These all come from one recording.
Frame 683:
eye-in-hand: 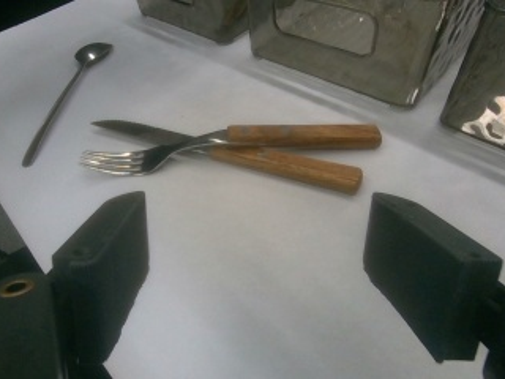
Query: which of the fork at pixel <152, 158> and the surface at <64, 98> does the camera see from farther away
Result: the surface at <64, 98>
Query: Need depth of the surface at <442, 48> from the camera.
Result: about 231 millimeters
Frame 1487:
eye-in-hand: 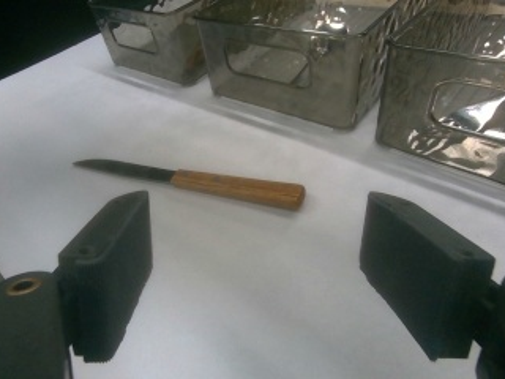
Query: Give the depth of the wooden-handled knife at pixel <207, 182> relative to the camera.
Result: about 243 millimeters
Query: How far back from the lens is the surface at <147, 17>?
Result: about 330 millimeters
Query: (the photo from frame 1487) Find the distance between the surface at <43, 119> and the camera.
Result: about 355 millimeters
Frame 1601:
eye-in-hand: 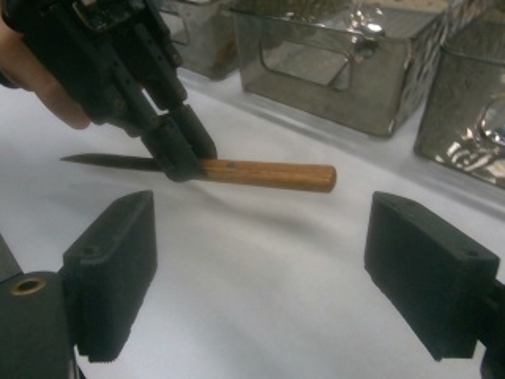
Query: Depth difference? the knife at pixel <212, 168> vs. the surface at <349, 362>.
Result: about 57 millimeters
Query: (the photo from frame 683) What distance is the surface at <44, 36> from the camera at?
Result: about 385 millimeters
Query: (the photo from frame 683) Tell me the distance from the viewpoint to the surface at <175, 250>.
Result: about 194 millimeters
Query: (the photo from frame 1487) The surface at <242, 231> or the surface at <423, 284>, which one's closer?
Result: the surface at <423, 284>
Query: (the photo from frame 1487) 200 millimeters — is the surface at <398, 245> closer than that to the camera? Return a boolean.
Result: true
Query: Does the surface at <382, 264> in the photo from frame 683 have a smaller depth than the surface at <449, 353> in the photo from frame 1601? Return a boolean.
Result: false
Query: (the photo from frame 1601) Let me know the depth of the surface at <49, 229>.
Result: about 230 millimeters
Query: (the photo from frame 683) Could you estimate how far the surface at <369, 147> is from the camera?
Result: about 228 millimeters
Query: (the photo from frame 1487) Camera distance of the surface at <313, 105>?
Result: about 277 millimeters
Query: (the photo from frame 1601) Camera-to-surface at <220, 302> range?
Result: about 185 millimeters
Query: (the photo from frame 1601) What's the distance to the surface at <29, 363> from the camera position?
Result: about 45 millimeters
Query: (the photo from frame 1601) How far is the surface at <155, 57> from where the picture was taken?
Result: about 202 millimeters
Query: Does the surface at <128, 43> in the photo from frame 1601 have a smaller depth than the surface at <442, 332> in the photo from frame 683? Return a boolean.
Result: false
